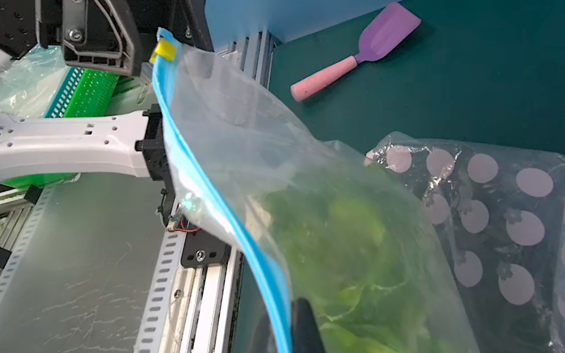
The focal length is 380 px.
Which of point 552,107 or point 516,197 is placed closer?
point 516,197

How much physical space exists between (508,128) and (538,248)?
0.475 ft

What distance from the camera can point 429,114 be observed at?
1.524 ft

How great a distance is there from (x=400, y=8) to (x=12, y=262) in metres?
0.81

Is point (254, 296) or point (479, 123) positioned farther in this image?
point (254, 296)

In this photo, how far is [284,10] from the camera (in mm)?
665

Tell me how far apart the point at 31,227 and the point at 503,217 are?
0.81 m

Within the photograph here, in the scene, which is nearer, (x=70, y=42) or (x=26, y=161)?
(x=70, y=42)

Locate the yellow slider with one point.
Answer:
[164, 49]

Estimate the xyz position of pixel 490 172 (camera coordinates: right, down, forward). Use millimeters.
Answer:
(179, -6, 340)

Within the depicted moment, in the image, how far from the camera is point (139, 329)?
1.688 feet

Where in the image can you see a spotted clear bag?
(507,216)

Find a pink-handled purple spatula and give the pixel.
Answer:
(366, 52)

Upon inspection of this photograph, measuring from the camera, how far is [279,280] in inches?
3.73

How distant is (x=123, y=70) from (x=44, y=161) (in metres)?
0.28

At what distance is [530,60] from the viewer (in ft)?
1.43

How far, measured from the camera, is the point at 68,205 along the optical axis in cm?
74.0

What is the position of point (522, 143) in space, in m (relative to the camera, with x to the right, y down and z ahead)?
(0.246, -0.035, 0.400)

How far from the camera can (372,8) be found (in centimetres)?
63.1

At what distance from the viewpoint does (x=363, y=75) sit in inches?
21.53
